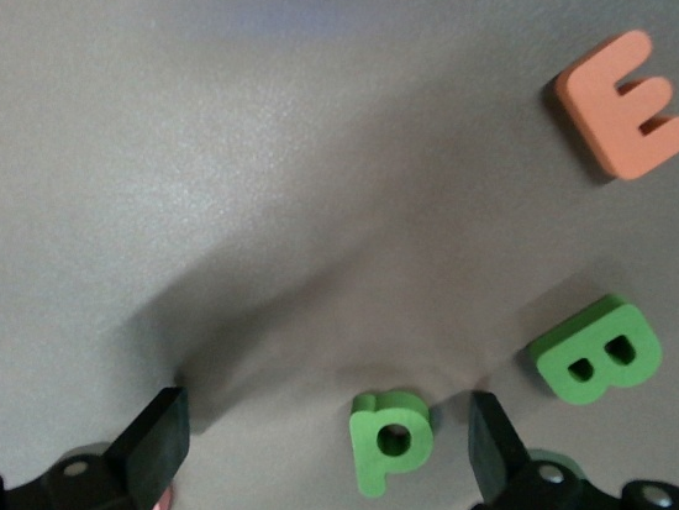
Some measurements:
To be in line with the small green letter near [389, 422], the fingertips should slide 1.9 cm to the right.
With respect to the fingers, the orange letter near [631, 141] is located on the right.
